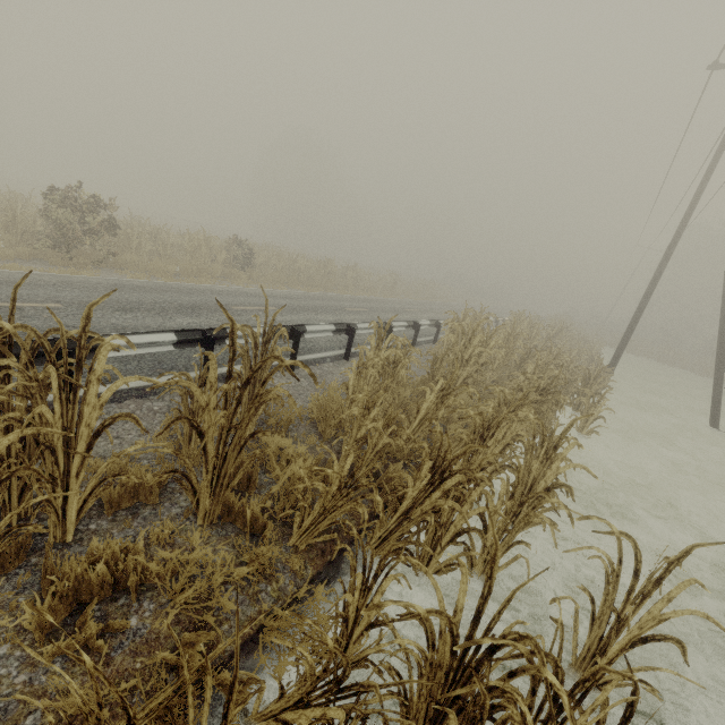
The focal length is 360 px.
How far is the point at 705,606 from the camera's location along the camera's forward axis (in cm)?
483

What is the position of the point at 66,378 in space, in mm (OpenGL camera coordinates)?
(-2003, -111, -2451)

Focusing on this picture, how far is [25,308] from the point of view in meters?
6.59

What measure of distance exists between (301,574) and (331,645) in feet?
5.63

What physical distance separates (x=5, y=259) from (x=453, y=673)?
14.7 metres

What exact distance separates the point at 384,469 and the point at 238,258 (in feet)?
54.9

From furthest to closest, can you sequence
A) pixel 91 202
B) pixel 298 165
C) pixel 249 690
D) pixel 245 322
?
pixel 298 165 → pixel 91 202 → pixel 245 322 → pixel 249 690

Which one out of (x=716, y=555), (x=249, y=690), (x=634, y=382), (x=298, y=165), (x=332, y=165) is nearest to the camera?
(x=249, y=690)

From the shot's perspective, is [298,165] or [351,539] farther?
[298,165]

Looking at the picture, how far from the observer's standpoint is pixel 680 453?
1091 centimetres

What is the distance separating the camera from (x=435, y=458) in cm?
344

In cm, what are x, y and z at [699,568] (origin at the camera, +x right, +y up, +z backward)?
(524, -319, -563)

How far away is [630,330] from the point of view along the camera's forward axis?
49.2 feet

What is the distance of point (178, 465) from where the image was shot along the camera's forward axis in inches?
160

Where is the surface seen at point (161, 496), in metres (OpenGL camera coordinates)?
(-1.98, -1.32, -3.57)

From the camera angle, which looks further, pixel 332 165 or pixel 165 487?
pixel 332 165

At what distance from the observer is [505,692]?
173 centimetres

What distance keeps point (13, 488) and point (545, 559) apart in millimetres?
5803

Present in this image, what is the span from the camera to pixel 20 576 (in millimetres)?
2475

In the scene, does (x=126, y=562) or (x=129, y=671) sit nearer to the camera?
(x=129, y=671)
